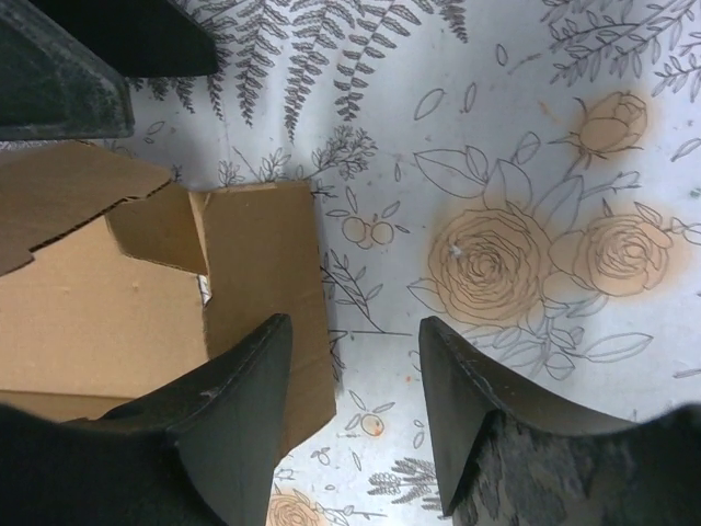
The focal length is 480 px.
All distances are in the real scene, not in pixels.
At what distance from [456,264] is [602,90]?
6.9cm

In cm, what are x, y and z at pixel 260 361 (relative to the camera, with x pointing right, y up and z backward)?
(-2.0, -2.2, -10.5)

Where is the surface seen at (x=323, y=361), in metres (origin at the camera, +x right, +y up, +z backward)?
(-0.010, -0.036, -0.175)

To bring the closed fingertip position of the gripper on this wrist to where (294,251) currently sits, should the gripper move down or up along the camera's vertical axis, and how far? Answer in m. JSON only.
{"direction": "up", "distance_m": 0.024}

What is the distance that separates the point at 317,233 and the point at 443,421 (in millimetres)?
90

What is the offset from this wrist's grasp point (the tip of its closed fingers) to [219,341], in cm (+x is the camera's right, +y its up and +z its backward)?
(-4.0, -0.3, 0.8)

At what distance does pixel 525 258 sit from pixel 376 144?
2.50 inches

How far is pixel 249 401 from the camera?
9.3 cm

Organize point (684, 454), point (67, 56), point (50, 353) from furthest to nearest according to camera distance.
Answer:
point (50, 353), point (67, 56), point (684, 454)

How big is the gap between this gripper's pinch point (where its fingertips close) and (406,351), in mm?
35

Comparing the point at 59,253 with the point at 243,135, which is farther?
the point at 59,253

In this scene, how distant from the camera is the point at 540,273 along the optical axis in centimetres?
15.5

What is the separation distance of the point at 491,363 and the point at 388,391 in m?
0.084

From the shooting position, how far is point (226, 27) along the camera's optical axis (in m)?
0.174

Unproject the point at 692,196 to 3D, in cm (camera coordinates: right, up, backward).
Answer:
(10.1, 2.0, -13.8)

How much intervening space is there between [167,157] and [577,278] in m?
0.160

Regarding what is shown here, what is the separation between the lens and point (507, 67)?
14.7 cm

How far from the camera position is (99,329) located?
8.71 inches

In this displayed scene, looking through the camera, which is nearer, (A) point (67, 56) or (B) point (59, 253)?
(A) point (67, 56)

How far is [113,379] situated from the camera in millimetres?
225

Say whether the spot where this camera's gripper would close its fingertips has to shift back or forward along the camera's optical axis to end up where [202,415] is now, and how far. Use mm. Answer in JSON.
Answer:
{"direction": "back", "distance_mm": 77}

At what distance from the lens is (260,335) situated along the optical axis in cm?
12.3

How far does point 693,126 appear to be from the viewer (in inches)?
5.29

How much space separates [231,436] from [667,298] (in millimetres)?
136

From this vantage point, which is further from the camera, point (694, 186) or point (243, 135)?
point (243, 135)

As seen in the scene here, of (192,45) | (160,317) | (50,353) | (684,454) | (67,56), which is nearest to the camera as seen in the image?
(684,454)

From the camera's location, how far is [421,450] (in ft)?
0.594
